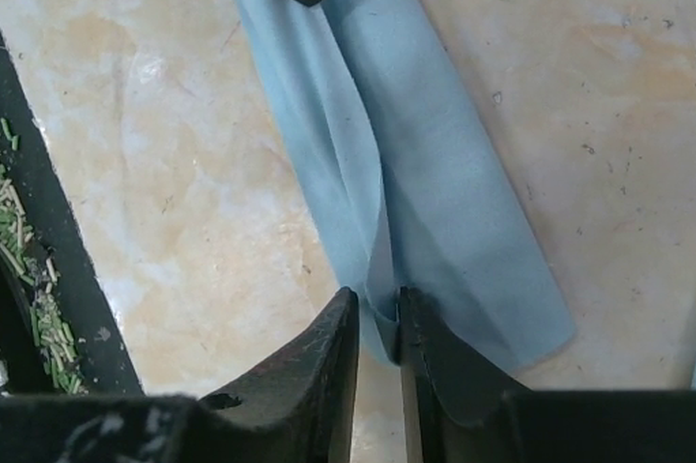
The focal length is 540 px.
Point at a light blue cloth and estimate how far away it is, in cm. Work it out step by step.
Location: (414, 204)
Edges: (302, 191), (475, 114)
Span in pixels = √((475 - 302)² + (191 - 114)²) = 189 px
Physical span ≈ 5.4 cm
Distance = focal length × physical span / span in pixels = 540 × 5.4 / 189 = 15.4 cm
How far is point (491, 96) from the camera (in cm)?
14.8
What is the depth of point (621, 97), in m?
0.144
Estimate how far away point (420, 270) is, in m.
0.148
